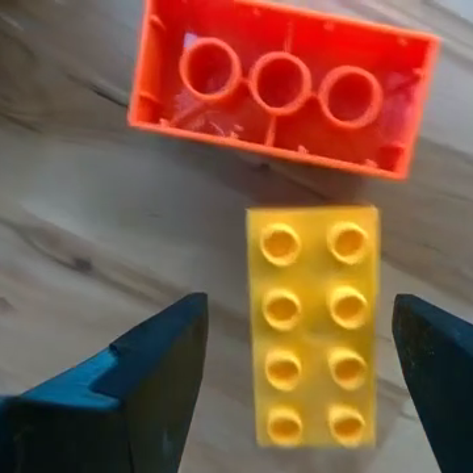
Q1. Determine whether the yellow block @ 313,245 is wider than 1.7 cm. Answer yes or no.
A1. yes

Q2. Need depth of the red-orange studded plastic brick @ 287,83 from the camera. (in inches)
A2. It's about 3.8 in away.

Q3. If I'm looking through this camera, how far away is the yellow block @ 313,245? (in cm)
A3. I'd estimate 10.2 cm.

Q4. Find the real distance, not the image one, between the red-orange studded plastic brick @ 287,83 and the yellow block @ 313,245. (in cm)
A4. Roughly 3.8 cm in a straight line.

